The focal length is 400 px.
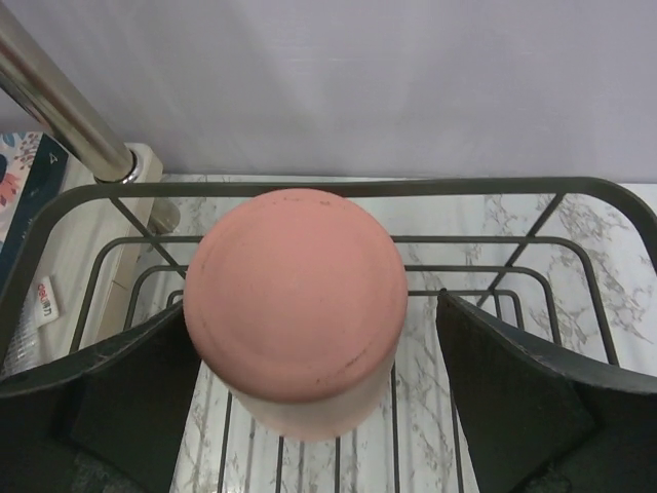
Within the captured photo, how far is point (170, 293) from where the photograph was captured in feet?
0.89

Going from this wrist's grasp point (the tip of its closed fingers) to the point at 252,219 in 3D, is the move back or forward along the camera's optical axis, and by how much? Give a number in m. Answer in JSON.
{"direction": "back", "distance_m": 0.035}

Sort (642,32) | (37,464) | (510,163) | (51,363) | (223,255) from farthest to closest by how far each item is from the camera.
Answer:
(510,163) > (642,32) > (223,255) > (51,363) > (37,464)

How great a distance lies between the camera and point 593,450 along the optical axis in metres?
0.06

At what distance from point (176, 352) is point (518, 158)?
0.25m

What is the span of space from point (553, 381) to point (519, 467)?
0.03 metres

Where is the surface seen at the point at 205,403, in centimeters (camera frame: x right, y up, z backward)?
(-7.3, -9.5, -24.3)

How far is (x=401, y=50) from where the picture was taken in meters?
0.20

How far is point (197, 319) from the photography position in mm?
102

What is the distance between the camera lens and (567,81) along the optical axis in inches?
8.29

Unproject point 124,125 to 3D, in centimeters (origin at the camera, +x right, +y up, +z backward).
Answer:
(-13.8, 8.3, -27.3)

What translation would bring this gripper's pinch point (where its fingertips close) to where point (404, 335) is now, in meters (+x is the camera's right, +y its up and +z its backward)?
(0.051, -0.034, -0.101)

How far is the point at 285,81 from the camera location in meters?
0.23

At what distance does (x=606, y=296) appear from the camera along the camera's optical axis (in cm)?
24.8

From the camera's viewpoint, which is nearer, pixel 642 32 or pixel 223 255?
pixel 223 255

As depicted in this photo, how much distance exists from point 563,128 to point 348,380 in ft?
0.74

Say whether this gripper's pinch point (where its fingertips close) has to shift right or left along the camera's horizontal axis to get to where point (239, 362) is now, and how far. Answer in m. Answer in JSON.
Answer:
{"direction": "left", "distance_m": 0.019}

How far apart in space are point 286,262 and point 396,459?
0.555ft

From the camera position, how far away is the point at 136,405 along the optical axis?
0.304 feet

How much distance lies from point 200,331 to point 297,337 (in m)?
0.03

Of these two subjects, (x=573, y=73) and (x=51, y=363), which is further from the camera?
(x=573, y=73)

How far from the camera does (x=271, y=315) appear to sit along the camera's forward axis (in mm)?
100

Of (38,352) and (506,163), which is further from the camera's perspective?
(506,163)

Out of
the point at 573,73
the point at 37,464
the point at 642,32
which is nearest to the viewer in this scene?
the point at 37,464

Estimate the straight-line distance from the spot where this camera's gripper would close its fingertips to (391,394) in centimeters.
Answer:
11.6

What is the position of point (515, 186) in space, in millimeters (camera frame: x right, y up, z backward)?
(73, 23, -154)
